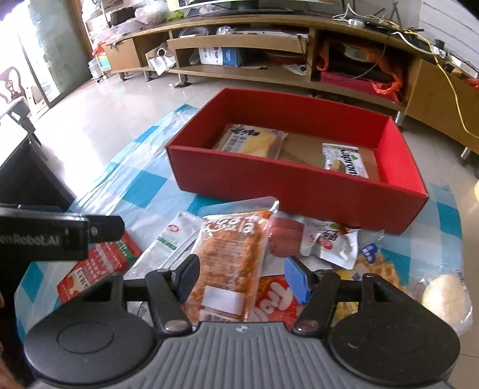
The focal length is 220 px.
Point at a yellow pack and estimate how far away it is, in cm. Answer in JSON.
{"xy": [254, 141], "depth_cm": 30.2}
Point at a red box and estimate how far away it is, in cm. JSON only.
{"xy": [293, 185], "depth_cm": 21.4}
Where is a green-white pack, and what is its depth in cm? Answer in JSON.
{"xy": [344, 160], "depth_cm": 27.8}
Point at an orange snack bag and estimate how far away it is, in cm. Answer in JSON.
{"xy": [230, 260], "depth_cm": 17.9}
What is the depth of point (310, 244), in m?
0.19
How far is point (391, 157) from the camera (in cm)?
26.4
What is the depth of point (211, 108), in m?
0.30
